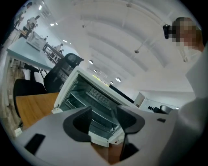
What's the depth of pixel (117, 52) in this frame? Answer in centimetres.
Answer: Looks like 303.3 centimetres.
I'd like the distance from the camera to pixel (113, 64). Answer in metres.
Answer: Depth: 4.342 metres.
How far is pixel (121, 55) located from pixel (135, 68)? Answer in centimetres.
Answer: Close to 145.8 centimetres.
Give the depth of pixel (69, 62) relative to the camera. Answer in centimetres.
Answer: I'd say 57.2 centimetres.
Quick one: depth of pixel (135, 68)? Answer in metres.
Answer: It's 3.228 metres away.
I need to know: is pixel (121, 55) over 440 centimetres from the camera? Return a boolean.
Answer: False
